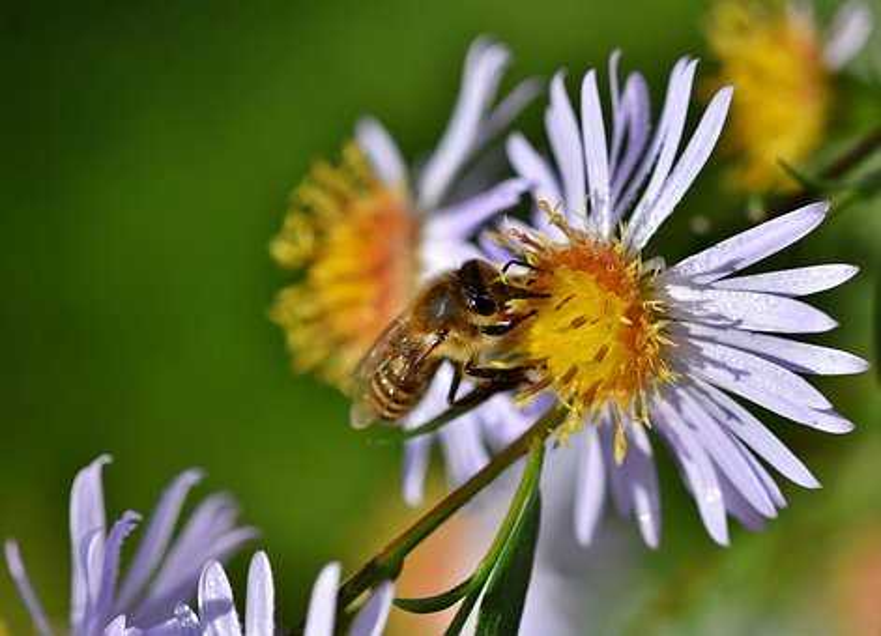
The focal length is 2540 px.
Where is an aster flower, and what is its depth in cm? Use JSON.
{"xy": [663, 313], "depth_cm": 15.5}
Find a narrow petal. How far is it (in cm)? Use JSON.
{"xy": [780, 350], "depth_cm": 14.8}
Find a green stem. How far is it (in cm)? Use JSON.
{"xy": [442, 513], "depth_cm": 14.2}
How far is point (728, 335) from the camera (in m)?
0.15
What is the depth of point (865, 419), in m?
0.21
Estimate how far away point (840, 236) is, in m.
0.21
